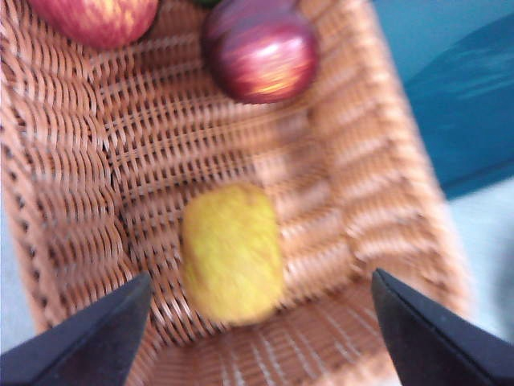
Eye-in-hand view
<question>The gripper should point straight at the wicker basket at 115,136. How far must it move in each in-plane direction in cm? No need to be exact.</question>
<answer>left 9 and up 3</answer>
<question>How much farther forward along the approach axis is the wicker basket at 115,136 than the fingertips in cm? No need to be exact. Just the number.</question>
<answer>12</answer>
